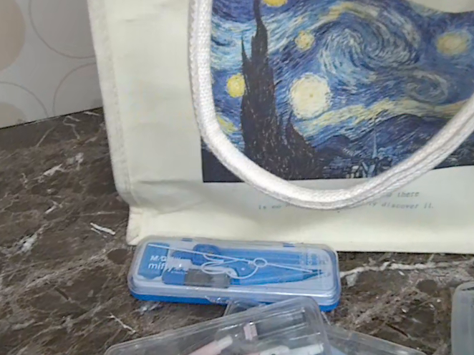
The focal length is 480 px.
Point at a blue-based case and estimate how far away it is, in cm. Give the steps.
Location: (183, 269)
Opposite edges: (131, 267), (339, 278)
Apparent size = √((339 − 131)² + (278 − 267)²) = 208 px
True size ≈ 15.5 cm
Depth = focal length × true size ÷ apparent size = 480 × 15.5 ÷ 208 = 35.8 cm
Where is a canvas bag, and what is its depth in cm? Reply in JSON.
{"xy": [369, 60], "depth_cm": 32.5}
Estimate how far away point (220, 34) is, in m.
0.307
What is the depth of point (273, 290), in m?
0.348
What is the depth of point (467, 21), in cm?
29.2
